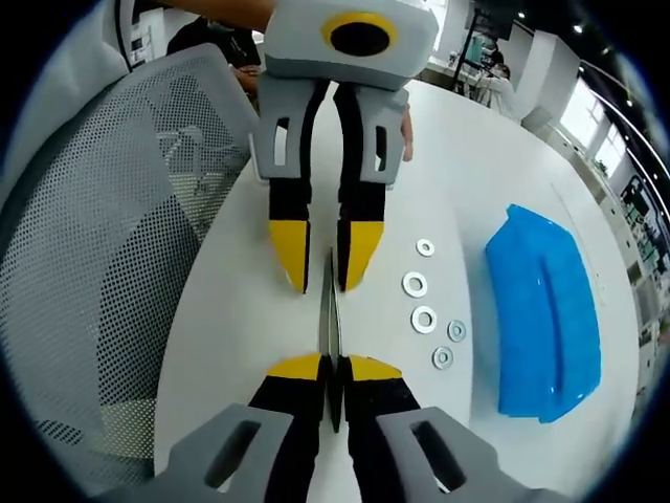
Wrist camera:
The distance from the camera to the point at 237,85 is 19 cm.
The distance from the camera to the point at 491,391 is 11 cm.
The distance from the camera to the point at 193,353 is 11 cm.
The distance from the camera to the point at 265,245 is 16 cm.
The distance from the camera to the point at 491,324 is 14 cm.
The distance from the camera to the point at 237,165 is 24 cm.
